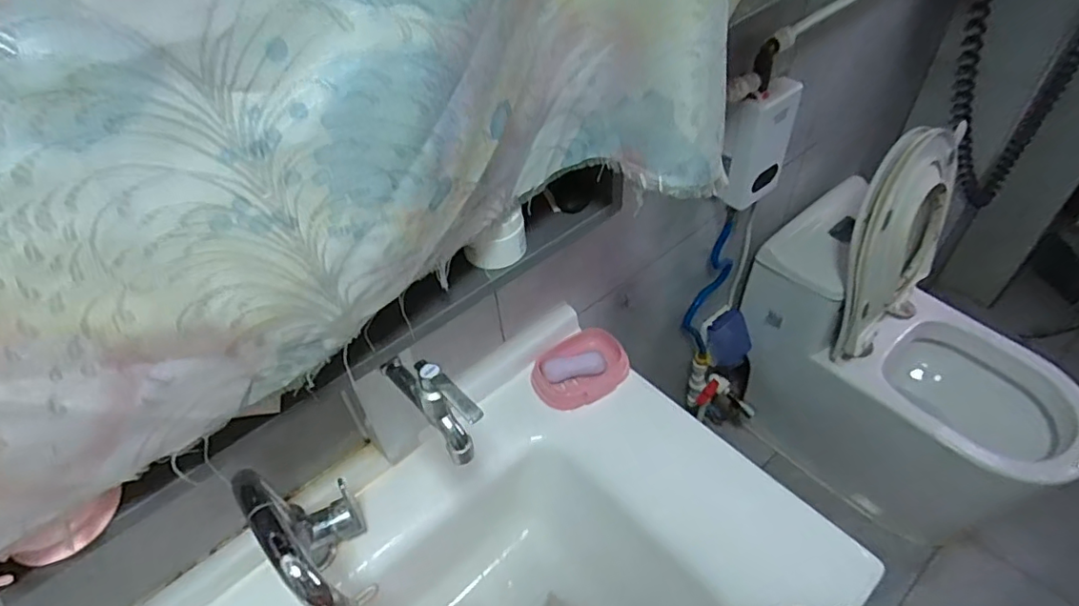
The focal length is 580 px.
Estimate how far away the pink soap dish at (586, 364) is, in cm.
81.1
